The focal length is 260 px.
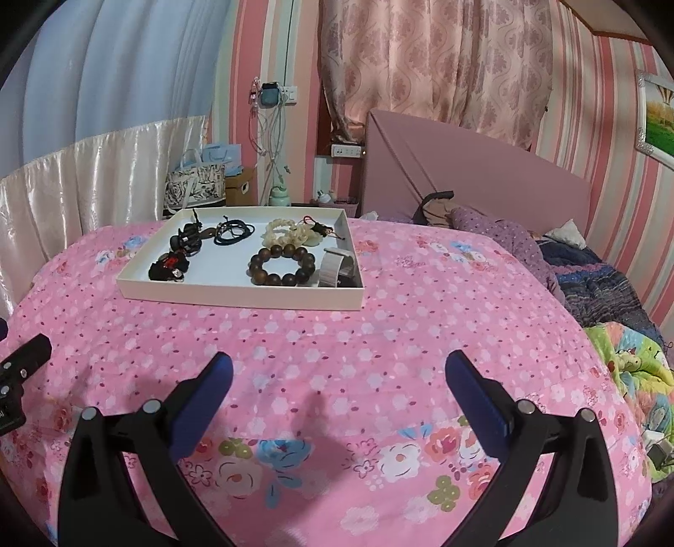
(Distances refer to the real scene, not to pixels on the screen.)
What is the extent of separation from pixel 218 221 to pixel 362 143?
931 millimetres

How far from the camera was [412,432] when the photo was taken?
0.18m

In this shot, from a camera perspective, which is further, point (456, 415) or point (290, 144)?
point (290, 144)

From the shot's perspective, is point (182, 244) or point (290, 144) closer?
point (182, 244)

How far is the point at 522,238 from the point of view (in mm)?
895

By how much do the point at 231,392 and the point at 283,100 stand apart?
1214 mm

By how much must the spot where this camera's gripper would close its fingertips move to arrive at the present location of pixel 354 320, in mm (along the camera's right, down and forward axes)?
(18, 13, 158)

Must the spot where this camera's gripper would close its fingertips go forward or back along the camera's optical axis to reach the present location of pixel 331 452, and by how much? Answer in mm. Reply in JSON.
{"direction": "forward", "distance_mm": 33}

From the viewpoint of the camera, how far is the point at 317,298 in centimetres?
28.4

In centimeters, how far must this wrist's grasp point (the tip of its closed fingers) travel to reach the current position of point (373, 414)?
10.6

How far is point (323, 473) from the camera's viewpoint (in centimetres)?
14.7

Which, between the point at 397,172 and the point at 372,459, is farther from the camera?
the point at 397,172

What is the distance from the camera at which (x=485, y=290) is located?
33.7cm

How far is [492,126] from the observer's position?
3.601 ft

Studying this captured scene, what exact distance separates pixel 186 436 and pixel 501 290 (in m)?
0.41

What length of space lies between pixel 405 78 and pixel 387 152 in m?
0.41

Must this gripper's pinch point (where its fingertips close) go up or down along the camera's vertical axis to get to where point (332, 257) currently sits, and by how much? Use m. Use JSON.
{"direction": "up", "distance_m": 0.057}

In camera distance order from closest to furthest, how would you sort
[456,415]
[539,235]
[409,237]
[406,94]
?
[456,415], [409,237], [406,94], [539,235]

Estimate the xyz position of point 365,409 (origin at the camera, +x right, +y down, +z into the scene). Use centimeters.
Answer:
(2.4, 11.2, 19.7)

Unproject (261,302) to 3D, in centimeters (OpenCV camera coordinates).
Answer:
(-8.5, 3.0, 28.1)

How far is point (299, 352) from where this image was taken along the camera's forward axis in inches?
9.59

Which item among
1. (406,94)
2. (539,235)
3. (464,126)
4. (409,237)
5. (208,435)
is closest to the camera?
(208,435)

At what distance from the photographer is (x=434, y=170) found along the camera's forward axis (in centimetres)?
113.4

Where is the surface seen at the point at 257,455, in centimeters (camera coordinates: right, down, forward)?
(-6.0, 13.4, 15.3)

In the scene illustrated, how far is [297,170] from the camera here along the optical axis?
1198 mm

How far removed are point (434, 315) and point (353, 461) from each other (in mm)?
196

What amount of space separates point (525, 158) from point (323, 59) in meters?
1.26
